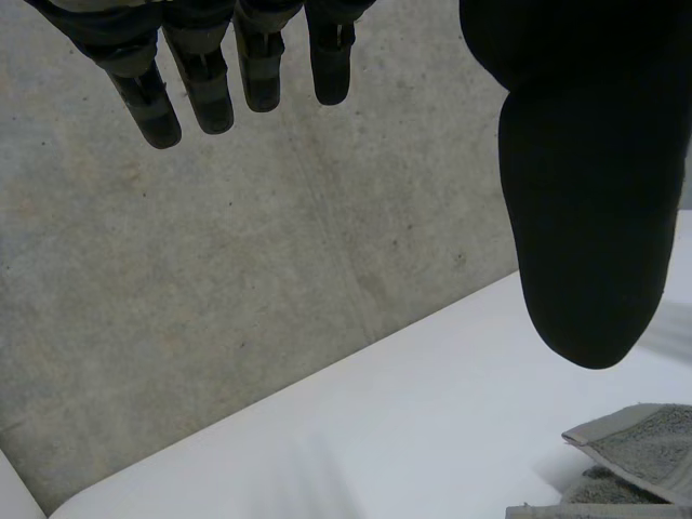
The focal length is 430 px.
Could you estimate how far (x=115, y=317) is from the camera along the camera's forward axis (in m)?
0.625

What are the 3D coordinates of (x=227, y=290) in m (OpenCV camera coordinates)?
(-0.188, 0.043, 0.670)

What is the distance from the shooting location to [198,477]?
1.909 ft

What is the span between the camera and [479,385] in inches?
23.01

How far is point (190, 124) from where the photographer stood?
0.623m

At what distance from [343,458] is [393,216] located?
39.5cm

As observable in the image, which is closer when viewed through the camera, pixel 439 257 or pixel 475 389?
pixel 475 389

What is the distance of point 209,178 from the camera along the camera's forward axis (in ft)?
2.102

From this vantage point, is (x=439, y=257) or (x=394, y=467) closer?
(x=394, y=467)

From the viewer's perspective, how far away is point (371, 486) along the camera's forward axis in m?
0.495

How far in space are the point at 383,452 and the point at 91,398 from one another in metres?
0.440

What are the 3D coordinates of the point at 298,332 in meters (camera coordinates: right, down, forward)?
(-0.081, 0.117, 0.714)

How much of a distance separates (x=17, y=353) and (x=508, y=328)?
0.726 metres

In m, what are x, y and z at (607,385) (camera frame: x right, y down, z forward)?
(0.305, 0.144, 0.493)

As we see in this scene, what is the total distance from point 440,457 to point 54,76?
0.698 m

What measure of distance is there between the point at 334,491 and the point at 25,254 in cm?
52.2

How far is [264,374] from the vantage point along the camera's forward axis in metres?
0.705

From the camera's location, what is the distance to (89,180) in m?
0.592

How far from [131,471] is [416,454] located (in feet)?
1.443

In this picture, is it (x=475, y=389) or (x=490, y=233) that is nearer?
(x=475, y=389)

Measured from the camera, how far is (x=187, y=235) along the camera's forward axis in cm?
64.1
